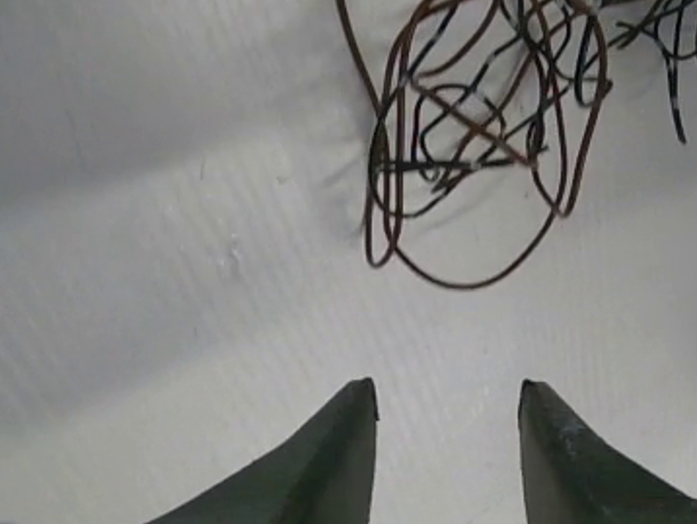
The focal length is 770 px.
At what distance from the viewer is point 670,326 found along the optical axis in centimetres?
29.2

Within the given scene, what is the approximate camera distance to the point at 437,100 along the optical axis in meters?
0.21

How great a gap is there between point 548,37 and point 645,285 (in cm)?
11.0

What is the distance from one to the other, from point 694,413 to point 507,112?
0.609ft

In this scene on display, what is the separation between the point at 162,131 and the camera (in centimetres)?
18.9

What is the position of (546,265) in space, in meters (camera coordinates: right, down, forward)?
(0.066, 0.001, 0.252)

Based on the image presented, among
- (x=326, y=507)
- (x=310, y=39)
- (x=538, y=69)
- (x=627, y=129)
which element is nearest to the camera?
(x=326, y=507)

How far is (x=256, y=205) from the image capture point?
0.671 feet

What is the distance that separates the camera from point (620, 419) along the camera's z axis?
0.30m

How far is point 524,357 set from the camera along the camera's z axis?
26.6 cm

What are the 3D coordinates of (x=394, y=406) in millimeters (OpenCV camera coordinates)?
(15, 48, 252)

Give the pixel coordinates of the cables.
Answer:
(479, 121)

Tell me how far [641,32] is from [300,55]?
0.11 meters

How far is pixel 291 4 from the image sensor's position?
0.614ft

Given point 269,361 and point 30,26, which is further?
point 269,361

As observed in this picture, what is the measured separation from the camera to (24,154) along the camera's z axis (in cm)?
18.1

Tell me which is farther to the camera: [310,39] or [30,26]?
[310,39]

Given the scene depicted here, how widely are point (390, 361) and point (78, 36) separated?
126mm
